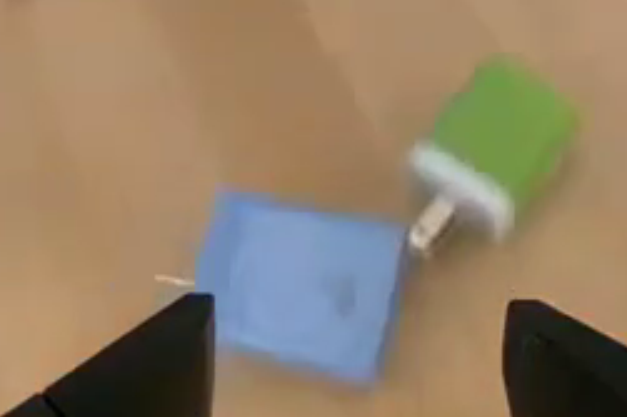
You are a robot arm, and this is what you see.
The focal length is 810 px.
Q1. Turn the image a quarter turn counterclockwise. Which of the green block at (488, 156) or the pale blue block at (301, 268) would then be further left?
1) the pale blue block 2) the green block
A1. 2) the green block

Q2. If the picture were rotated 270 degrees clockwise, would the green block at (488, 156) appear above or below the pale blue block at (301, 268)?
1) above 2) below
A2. 1) above

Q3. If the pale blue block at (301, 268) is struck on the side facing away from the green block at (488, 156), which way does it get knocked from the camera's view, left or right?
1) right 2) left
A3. 1) right

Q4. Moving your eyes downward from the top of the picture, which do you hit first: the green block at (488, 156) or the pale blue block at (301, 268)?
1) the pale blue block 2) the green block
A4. 2) the green block

